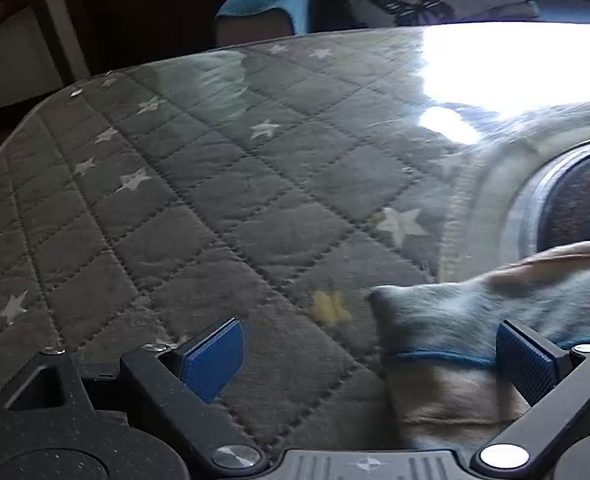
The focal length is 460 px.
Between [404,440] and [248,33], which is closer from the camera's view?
[404,440]

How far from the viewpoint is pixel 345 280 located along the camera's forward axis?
21.9cm

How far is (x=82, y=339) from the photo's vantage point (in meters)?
0.228

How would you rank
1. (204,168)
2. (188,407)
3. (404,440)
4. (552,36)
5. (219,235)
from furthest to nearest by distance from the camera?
(552,36) > (204,168) > (219,235) > (404,440) > (188,407)

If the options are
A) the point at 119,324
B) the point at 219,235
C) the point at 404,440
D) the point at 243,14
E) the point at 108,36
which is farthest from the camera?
the point at 108,36

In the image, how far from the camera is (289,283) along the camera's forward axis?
0.737 ft

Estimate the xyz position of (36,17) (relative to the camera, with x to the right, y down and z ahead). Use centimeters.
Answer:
(-133.6, -105.1, 182.7)

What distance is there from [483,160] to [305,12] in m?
1.063

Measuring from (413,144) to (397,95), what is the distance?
0.229ft

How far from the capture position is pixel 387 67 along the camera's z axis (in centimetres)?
36.9

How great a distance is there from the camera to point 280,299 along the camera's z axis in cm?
22.0

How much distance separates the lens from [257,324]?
8.35 inches

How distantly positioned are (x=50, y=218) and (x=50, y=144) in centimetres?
13.5

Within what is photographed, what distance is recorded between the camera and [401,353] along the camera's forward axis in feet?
0.509

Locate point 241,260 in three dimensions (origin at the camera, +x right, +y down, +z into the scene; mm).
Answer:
(-29, 11, 243)

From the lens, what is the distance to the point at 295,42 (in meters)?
0.447

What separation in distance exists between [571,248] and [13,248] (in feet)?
1.169

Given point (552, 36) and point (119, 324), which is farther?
point (552, 36)

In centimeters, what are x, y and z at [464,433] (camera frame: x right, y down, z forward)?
(5.3, 6.5, 13.5)

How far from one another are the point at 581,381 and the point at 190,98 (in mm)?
389

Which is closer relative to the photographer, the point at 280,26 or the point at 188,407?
the point at 188,407

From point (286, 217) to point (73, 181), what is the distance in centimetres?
20.1

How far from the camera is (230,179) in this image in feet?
0.974
